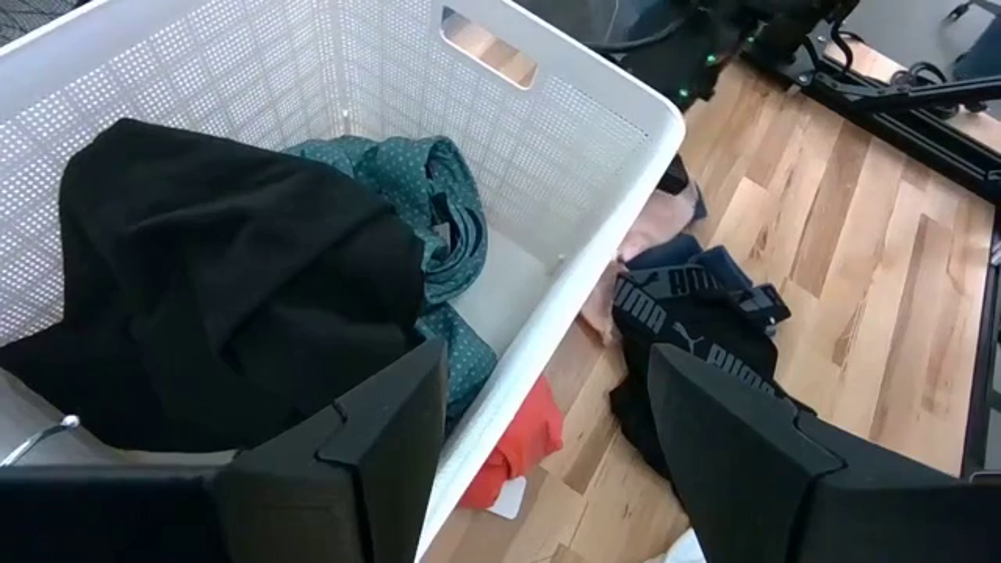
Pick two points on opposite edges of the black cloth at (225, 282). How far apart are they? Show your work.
True size: about 19.3 cm
Edges: (184, 451), (259, 149)
Size in pixels = sqrt((259 - 184)^2 + (451 - 149)^2) = 311 px
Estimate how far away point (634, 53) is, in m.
0.40
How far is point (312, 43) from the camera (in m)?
0.41
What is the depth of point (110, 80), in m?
0.29
